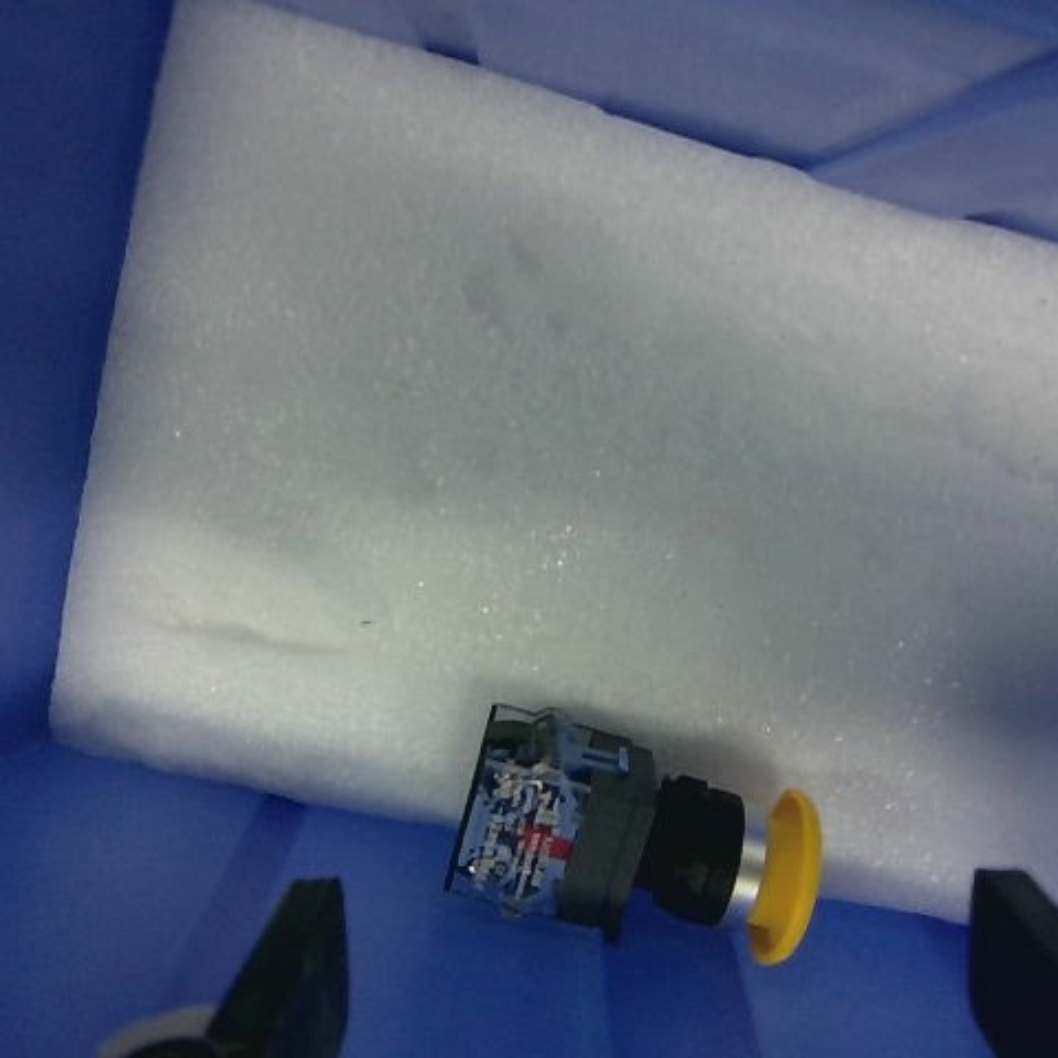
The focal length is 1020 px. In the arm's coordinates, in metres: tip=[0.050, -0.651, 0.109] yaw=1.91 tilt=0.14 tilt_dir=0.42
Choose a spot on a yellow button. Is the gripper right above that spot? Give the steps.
Yellow button: at (631, 838)
Going straight down, the gripper lands at: (618, 689)
Error right in the picture: about 0.001 m
Error up in the picture: about -0.021 m
Picture right, in the arm's axes = (cos(yaw), sin(yaw)) = (cos(1.91), sin(1.91)) = (-0.333, 0.943)
Picture up, in the arm's axes = (-sin(yaw), cos(yaw)) = (-0.943, -0.333)
Move = error right * picture right + error up * picture up = 0.001 * (-0.333, 0.943) + (-0.021) * (-0.943, -0.333) = (0.019, 0.008) m
Goal = tip + move = (0.050, -0.651) + (0.019, 0.008) = (0.069, -0.643) m
Distance to move = sqrt(0.019^2 + 0.008^2) = 0.021 m
Lined up (within 0.02 m)? 0.021 >= 0.02, so no
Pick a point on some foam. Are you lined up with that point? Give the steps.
Foam: at (631, 441)
Going straight down, the gripper lands at: (618, 689)
Error right in the picture: about 0.003 m
Error up in the picture: about 0.058 m
Picture right, in the arm's axes = (cos(yaw), sin(yaw)) = (cos(1.91), sin(1.91)) = (-0.333, 0.943)
Picture up, in the arm's axes = (-sin(yaw), cos(yaw)) = (-0.943, -0.333)
Move = error right * picture right + error up * picture up = 0.003 * (-0.333, 0.943) + 0.058 * (-0.943, -0.333) = (-0.056, -0.016) m
Goal = tip + move = (0.050, -0.651) + (-0.056, -0.016) = (-0.006, -0.667) m
Distance to move = sqrt((-0.056)^2 + (-0.016)^2) = 0.058 m
Lined up (within 0.02 m)? 0.058 >= 0.02, so no
